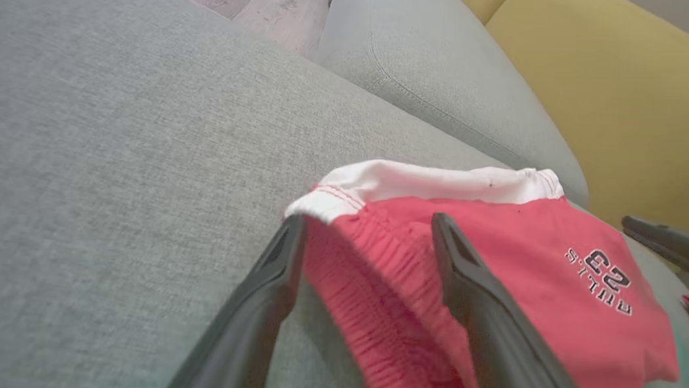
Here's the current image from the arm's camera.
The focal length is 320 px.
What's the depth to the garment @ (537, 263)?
roughly 14.1 centimeters
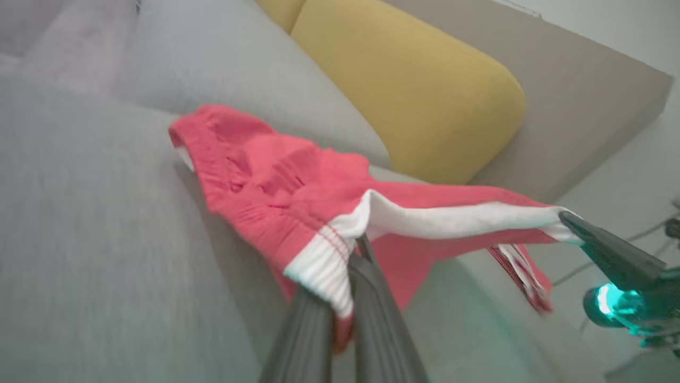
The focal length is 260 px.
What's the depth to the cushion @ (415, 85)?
roughly 71.7 centimeters
